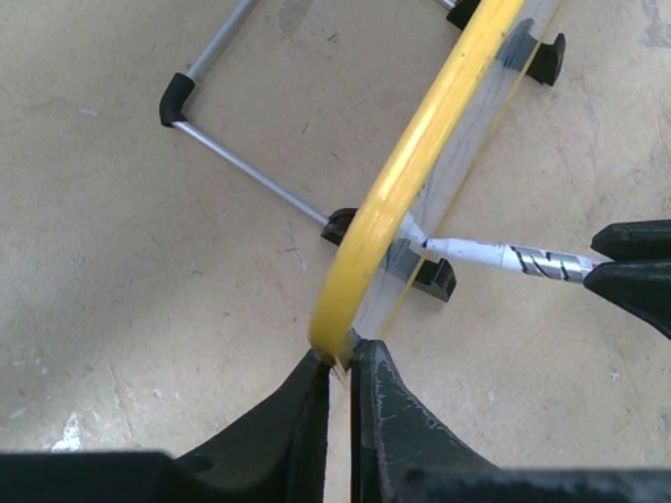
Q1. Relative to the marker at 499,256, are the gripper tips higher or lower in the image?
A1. lower

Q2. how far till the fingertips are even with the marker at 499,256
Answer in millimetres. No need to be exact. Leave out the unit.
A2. 56

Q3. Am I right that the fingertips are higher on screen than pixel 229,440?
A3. yes

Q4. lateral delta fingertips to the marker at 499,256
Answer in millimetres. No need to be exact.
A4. 51 right

